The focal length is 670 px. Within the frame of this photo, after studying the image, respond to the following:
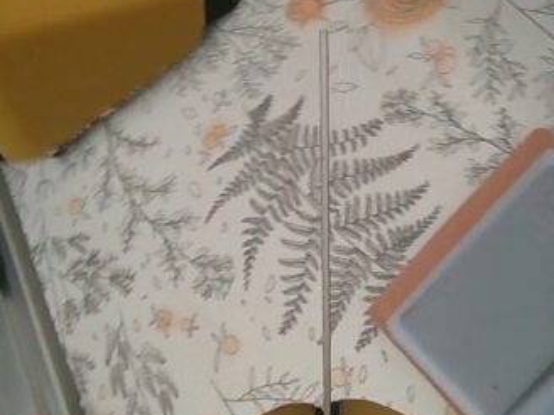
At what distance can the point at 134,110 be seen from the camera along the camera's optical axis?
0.385 m

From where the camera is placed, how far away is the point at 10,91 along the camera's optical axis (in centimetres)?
9.8

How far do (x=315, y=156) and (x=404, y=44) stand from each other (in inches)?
2.64

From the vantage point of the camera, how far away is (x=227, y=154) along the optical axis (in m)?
0.342

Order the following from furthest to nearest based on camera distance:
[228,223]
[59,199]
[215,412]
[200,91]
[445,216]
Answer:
1. [59,199]
2. [200,91]
3. [228,223]
4. [215,412]
5. [445,216]

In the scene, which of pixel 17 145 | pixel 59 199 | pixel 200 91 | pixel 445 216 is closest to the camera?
pixel 17 145

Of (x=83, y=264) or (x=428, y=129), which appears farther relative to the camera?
(x=83, y=264)

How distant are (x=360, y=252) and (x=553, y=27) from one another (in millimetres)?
126

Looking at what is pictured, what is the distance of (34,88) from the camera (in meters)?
0.100

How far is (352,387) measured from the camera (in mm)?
274

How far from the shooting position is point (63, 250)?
38.1cm

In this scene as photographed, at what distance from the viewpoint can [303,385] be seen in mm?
285

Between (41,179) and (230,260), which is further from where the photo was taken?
(41,179)

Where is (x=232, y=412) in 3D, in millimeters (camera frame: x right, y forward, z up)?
(-19, 299, -91)

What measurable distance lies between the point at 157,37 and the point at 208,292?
8.92 inches

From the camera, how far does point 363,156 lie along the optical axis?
0.989 ft

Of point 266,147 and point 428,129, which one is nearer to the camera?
point 428,129

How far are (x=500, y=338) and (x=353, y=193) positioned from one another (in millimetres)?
94

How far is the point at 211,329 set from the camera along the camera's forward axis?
1.039 feet

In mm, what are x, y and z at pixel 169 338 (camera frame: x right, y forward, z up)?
(-51, 328, -63)

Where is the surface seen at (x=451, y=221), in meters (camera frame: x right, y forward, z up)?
(0.071, 0.267, -0.006)

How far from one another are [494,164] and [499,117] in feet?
0.069

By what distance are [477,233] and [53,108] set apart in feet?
0.623
